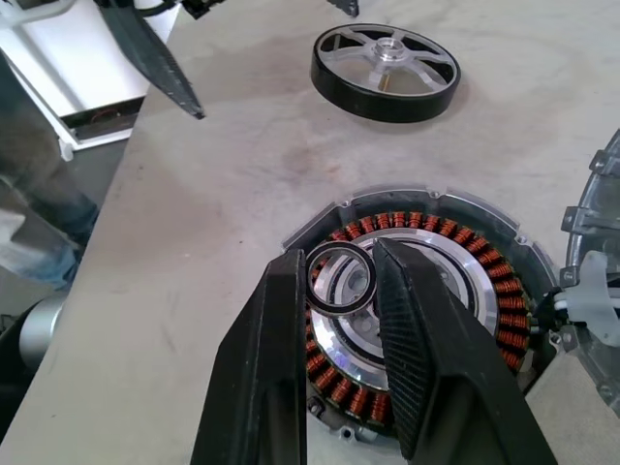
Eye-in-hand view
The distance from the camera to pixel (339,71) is 22.8 cm.
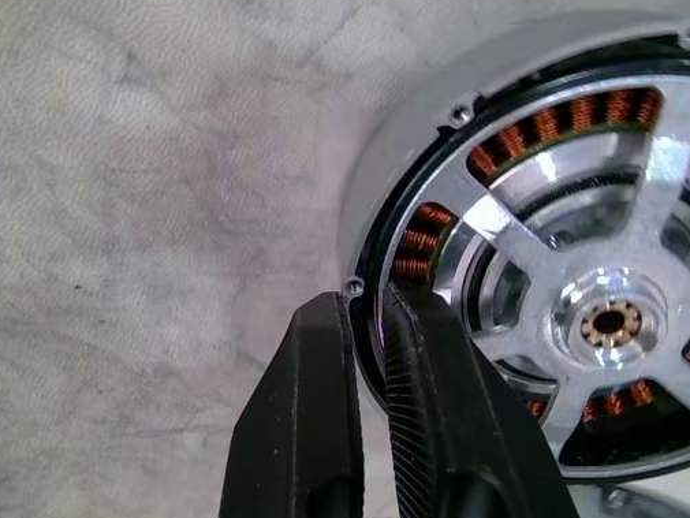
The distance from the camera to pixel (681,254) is 10.6 cm.
